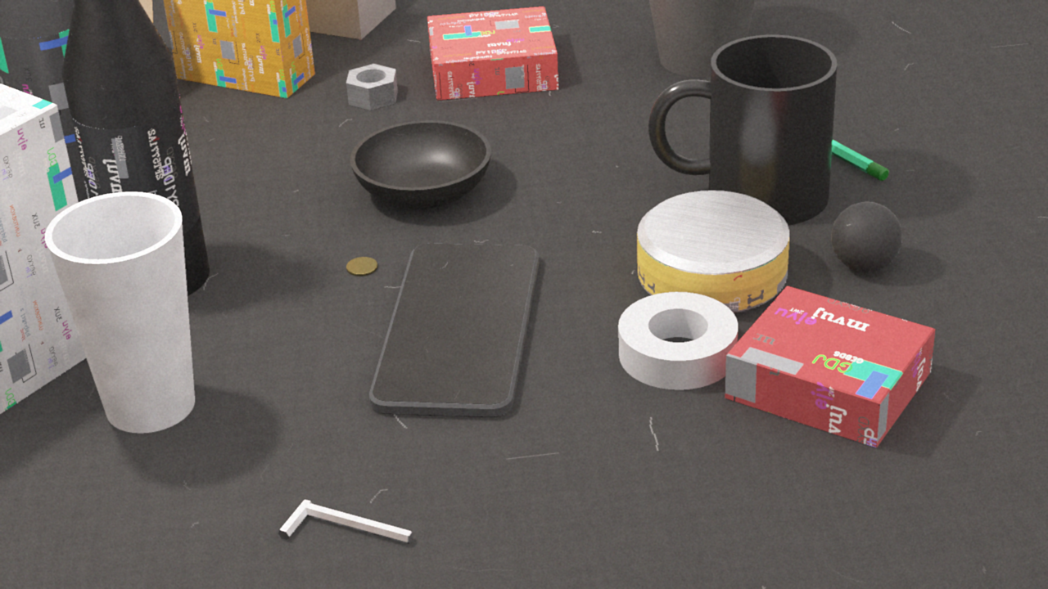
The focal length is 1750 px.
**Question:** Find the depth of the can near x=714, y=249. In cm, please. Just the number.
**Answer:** 96.1

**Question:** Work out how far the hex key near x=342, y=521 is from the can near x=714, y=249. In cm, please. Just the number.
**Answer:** 26.5

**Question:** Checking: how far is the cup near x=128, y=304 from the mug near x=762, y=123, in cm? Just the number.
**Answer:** 37.8

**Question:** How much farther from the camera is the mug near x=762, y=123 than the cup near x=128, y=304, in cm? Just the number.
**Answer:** 15.4

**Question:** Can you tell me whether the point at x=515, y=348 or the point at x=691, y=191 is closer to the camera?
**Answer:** point at x=515, y=348

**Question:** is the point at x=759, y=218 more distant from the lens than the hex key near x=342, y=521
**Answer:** yes

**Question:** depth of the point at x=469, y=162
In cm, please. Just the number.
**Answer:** 110.2

